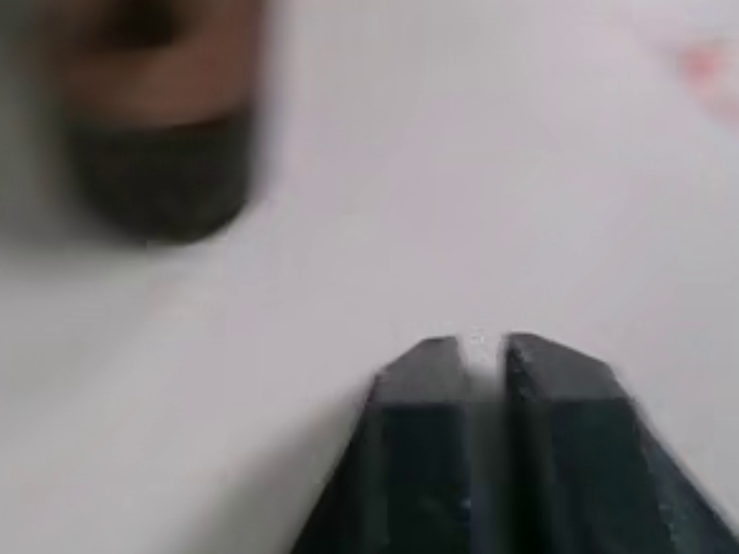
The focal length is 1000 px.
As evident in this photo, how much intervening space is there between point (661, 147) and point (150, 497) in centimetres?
7.7

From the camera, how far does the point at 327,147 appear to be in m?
0.117

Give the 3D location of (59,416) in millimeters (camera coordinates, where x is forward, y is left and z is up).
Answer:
(99, 30, -14)

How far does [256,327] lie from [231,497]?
18mm

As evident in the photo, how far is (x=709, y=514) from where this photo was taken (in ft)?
0.231

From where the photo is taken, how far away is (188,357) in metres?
0.103

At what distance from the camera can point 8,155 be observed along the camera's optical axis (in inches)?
4.43

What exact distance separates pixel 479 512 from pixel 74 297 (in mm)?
55

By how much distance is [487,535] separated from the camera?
0.067 meters

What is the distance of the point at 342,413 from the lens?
10.2 centimetres

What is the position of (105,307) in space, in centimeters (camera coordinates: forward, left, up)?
(10.5, 2.8, -0.3)

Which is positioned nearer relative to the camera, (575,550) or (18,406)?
(575,550)

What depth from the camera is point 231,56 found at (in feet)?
0.325

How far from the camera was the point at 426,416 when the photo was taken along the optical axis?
8.0cm

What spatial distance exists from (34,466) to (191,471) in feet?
0.049

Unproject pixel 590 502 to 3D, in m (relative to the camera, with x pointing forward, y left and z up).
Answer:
(0.069, -0.015, -0.016)

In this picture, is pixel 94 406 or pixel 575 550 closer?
pixel 575 550

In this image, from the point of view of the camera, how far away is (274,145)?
0.116 meters

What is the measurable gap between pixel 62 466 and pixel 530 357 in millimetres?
46
